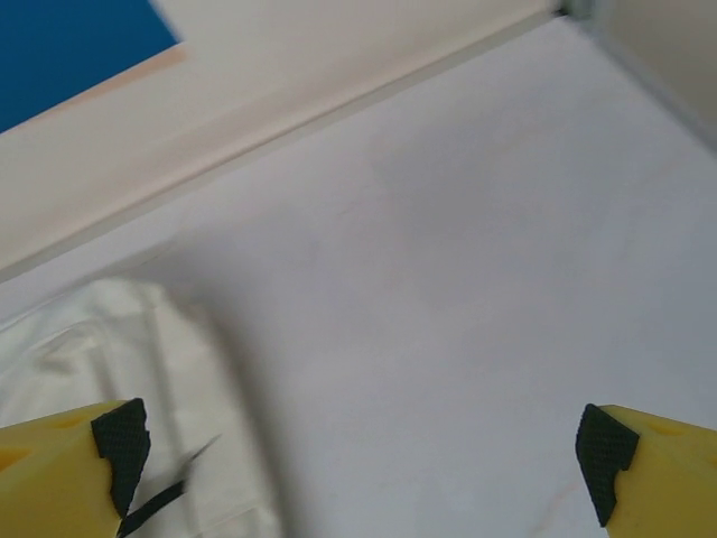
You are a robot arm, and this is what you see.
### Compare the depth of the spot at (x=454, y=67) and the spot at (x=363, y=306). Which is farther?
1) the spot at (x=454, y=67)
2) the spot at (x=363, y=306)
1) the spot at (x=454, y=67)

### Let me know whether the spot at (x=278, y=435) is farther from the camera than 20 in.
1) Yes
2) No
2) No

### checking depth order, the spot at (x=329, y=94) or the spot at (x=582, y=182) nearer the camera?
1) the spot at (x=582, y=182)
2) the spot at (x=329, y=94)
1) the spot at (x=582, y=182)

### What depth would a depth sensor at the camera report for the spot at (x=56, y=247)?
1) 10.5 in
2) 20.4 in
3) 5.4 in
2) 20.4 in

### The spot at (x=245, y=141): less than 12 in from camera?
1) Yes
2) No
2) No

